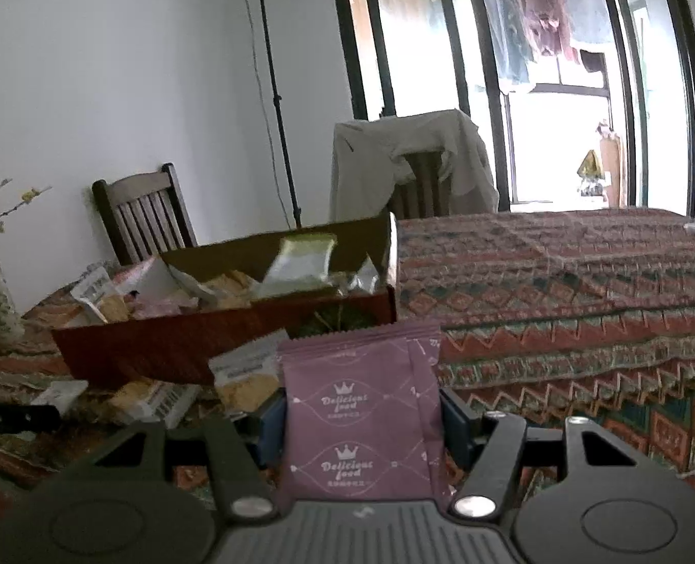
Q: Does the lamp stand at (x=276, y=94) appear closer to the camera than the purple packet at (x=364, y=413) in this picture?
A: no
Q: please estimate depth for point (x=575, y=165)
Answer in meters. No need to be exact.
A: I'd estimate 3.21 m.
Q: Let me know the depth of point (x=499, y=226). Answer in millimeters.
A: That's 584 mm.
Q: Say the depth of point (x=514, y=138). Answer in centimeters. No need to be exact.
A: Its depth is about 312 cm.
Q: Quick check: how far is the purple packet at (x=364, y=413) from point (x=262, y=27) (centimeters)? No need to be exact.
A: It's about 199 cm.
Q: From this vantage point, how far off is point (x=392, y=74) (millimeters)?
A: About 1830 mm from the camera.
